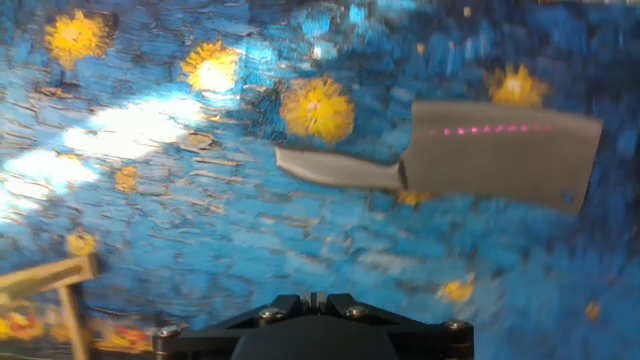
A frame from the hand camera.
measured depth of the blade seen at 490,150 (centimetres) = 41.2
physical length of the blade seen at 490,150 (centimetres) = 16.6
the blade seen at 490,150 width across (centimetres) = 8.1
